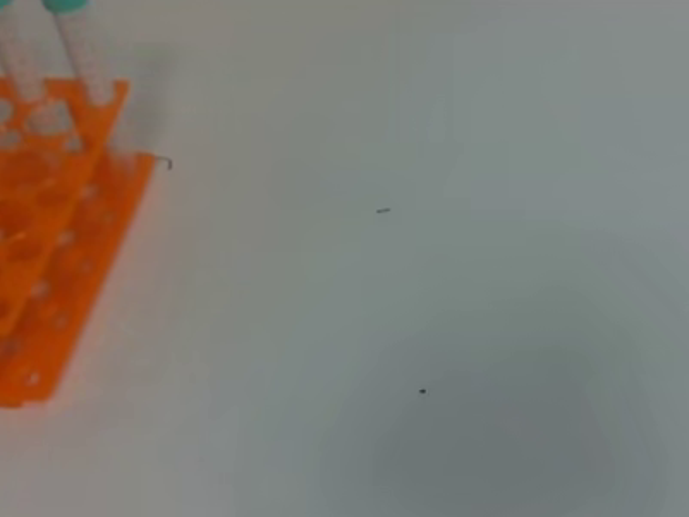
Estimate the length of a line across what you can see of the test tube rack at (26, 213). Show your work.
Real span ≈ 12.8 cm
Opposite edges: (37, 134), (37, 401)
Apparent span = 401 − 134 = 267 px
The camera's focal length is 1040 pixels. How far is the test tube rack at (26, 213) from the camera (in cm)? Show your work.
Depth = focal length × real span ÷ apparent span = 1040 × 12.8 ÷ 267 = 49.9 cm
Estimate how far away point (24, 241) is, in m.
0.447
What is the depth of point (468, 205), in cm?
54.1
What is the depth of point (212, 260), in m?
0.515
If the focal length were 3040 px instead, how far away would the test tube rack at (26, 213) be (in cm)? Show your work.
Depth = focal length × real span ÷ apparent span = 3040 × 12.8 ÷ 267 = 145.7 cm
